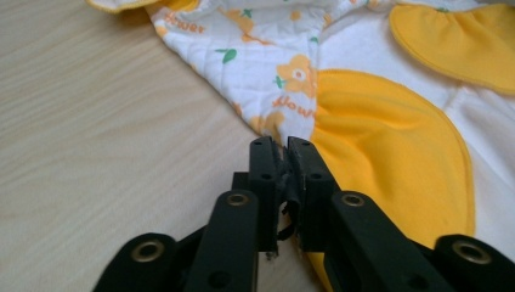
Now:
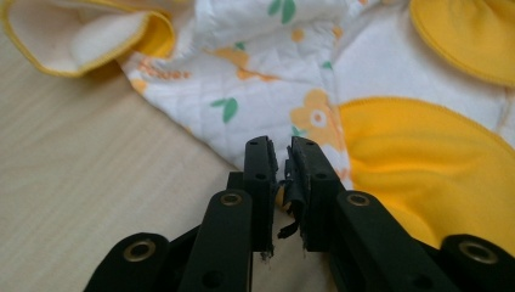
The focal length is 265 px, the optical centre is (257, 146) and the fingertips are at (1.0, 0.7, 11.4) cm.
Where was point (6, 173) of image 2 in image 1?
[63, 161]
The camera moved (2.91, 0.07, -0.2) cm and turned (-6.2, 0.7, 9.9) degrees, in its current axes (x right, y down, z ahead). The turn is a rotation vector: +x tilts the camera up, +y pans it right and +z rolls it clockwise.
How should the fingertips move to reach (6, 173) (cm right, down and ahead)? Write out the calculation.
In image 1: (63, 161)
Lens distortion: small
With the camera's turn undone = (63, 161) rotated by (6.2, -0.7, -9.9) degrees = (62, 166)
Shift in x = 62 - 6 = 56 px
Pixels from centre = 62 - 257 = -195 px
Depth = (focal length * move right - pixels from centre * move ahead) / shift = (265 * 2.91 - (-195) * (-0.2)) / 56 = (771.15 - 39) / 56 = 732.15 / 56 = 13.1 cm
Right of the camera ≈ -12.6 cm
Down from the camera ≈ 1.4 cm
Offset = (right, down, depth) - fingertips = (-12.6, 1.4, 13.1) - (1.0, 0.7, 11.4) = (-13.6, 0.7, 1.7) cm
Between the fingers? no
